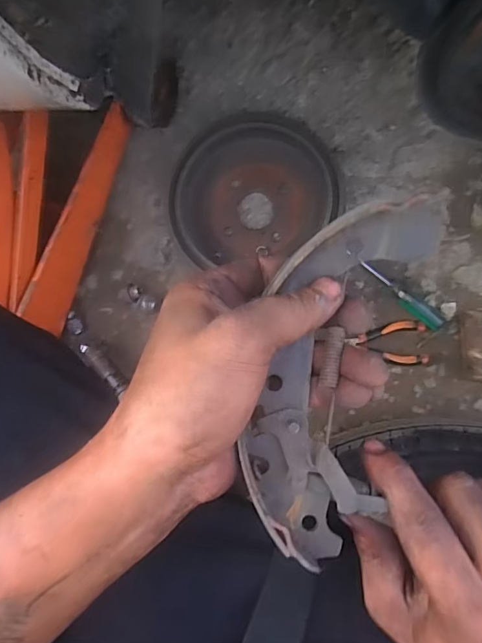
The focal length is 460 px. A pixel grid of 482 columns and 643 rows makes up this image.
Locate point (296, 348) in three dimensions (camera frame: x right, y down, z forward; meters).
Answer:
(0.026, 0.013, 0.216)

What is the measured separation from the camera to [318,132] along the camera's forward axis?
26.38 inches

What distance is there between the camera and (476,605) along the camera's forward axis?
179 millimetres

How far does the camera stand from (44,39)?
36.0 cm

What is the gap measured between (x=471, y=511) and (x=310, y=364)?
3.75 inches

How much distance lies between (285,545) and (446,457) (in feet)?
1.005

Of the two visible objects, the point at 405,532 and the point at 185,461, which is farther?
the point at 405,532

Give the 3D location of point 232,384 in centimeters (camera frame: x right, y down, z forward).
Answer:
(-0.3, 2.3, 16.9)

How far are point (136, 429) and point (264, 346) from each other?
0.058 m

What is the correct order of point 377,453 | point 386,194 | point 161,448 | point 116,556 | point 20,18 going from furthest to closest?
point 386,194, point 20,18, point 377,453, point 116,556, point 161,448

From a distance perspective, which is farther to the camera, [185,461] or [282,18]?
[282,18]

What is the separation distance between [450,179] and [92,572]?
660 millimetres

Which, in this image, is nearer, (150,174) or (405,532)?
(405,532)

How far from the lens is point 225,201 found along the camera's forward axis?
65.9cm

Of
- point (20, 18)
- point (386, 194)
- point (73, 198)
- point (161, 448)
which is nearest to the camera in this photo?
point (161, 448)

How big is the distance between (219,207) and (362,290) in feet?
0.771

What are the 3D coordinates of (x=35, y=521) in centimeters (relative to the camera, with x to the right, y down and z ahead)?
(-8.1, 8.0, 18.3)

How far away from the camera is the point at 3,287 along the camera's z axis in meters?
0.551

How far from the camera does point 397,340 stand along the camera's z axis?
24.99 inches

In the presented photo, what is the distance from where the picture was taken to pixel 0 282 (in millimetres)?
544

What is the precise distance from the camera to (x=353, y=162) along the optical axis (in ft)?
2.181

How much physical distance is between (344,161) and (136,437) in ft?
1.935

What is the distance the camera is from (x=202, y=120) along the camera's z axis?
2.264ft
